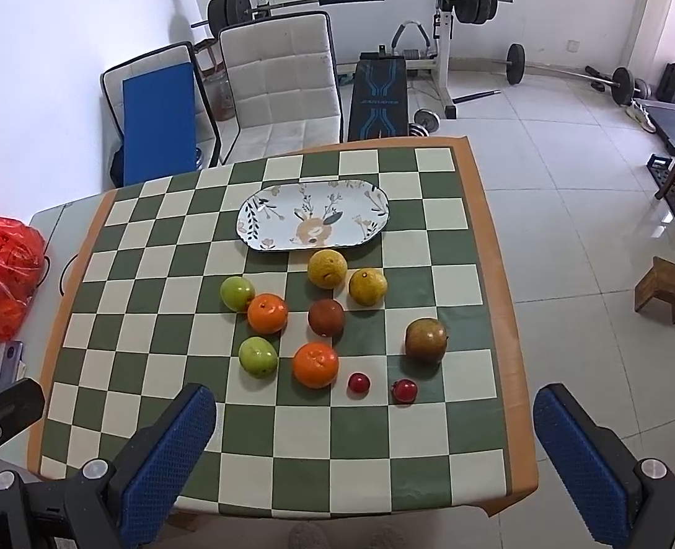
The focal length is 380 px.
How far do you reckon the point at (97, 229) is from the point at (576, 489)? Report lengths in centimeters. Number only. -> 96.2
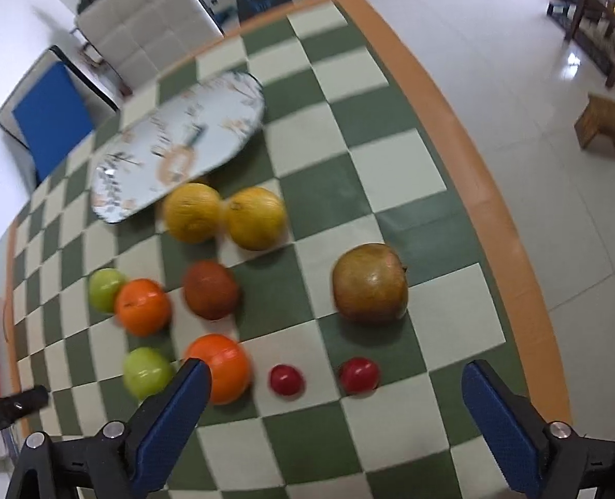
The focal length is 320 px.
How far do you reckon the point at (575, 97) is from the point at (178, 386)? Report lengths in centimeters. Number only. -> 168.7
